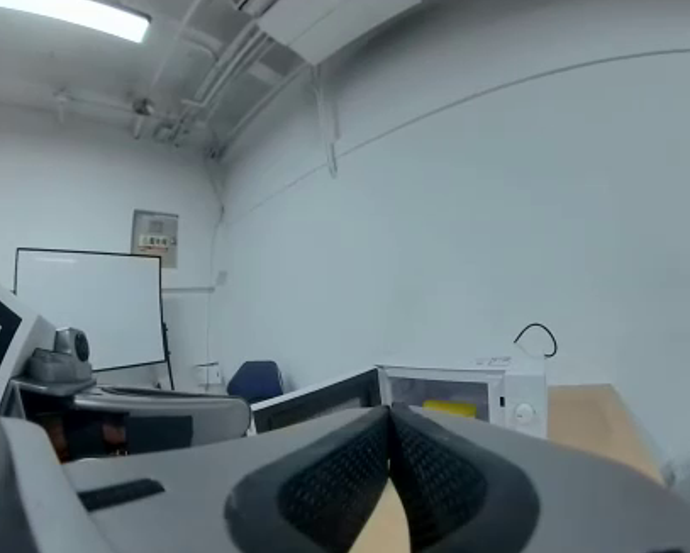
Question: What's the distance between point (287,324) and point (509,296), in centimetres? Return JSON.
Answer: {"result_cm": 139}

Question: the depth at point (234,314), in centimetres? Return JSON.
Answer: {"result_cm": 227}

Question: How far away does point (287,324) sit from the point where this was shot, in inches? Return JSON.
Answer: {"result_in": 69}

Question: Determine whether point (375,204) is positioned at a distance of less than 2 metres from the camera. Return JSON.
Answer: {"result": true}

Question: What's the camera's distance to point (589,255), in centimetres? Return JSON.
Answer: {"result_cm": 67}

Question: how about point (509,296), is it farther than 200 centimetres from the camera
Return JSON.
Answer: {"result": false}

